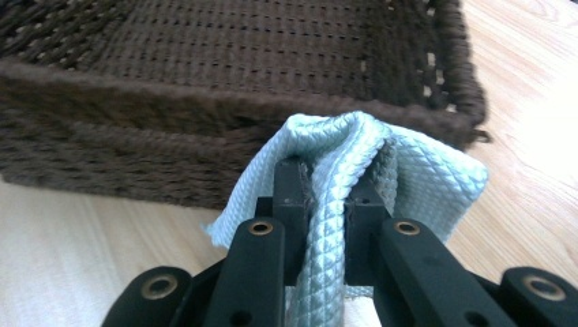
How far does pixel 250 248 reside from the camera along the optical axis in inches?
2.48

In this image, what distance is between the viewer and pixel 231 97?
0.098 m

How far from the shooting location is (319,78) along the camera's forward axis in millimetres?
264

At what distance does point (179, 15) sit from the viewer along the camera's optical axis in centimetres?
30.3

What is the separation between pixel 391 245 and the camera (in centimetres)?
6.4

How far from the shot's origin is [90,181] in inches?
7.45

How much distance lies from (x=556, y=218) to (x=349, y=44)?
21.6 cm

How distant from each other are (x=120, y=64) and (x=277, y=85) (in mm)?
145

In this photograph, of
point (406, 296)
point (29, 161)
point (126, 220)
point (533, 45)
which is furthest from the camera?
point (533, 45)

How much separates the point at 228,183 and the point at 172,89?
7.9cm

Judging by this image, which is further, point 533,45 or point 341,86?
point 533,45

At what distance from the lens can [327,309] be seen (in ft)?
0.228

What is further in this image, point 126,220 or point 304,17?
point 304,17

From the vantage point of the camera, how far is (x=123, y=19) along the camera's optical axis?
299 millimetres

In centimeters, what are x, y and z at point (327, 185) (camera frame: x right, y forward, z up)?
(1.1, 8.0, -0.6)

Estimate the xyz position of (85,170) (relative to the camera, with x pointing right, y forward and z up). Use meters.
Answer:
(-0.122, 0.177, -0.005)
